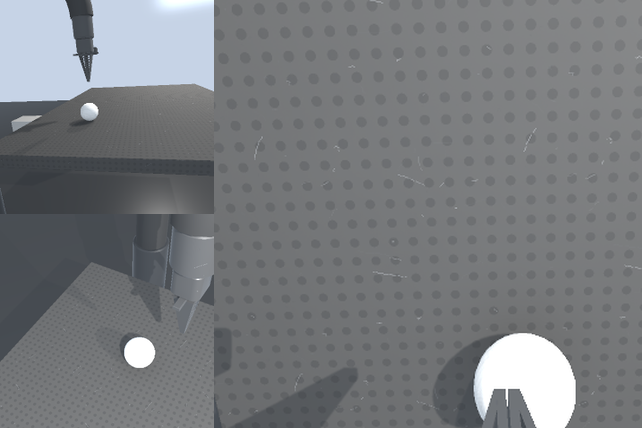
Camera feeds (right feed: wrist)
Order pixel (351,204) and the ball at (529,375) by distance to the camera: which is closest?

Closer: the ball at (529,375)

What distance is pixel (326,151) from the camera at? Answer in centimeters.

Approximately 21.9 centimeters.

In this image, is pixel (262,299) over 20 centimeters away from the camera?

yes

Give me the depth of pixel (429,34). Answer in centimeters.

19.4 centimeters from the camera.

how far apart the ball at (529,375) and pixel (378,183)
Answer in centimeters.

Roughly 13.1 centimeters in a straight line.

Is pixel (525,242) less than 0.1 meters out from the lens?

no

